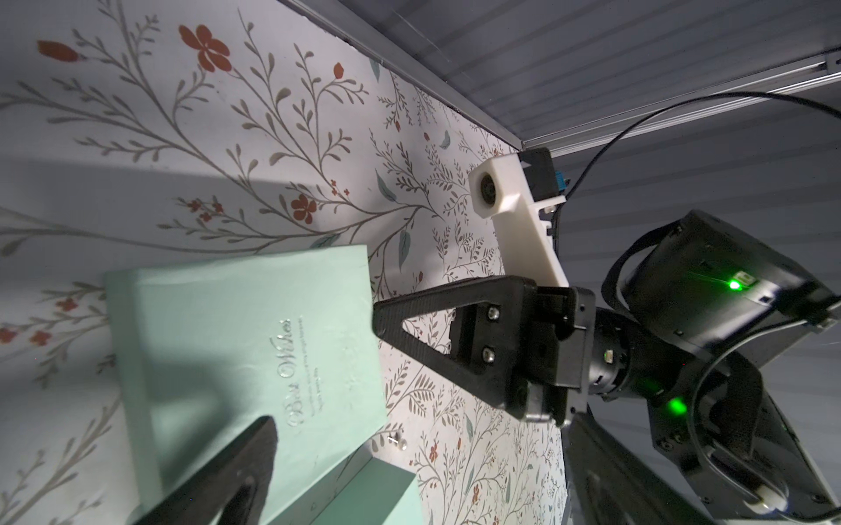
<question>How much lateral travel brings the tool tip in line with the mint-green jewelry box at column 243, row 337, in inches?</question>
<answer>Just about 2.4 inches left.</answer>
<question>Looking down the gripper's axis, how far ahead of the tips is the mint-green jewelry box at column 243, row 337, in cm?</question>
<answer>It's 1.9 centimetres.</answer>
